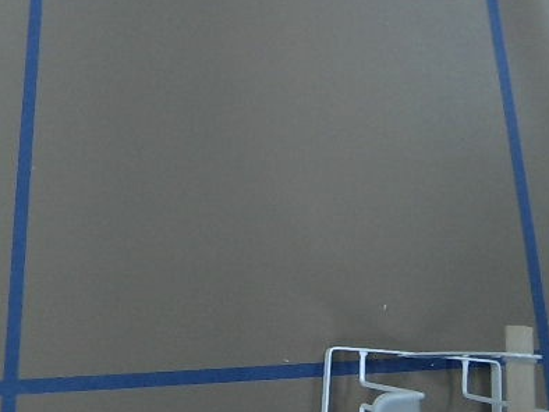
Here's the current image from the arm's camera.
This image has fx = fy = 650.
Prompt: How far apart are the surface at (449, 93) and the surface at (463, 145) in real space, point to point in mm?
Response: 47mm

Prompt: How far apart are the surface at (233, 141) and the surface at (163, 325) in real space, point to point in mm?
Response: 154mm

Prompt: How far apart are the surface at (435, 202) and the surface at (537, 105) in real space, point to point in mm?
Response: 133mm

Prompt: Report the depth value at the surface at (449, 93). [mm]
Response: 556mm

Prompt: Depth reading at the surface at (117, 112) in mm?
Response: 519mm

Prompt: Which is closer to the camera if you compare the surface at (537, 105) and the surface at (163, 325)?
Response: The surface at (163, 325)

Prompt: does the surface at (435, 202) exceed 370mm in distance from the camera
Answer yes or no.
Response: Yes

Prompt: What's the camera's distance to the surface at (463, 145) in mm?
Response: 546mm

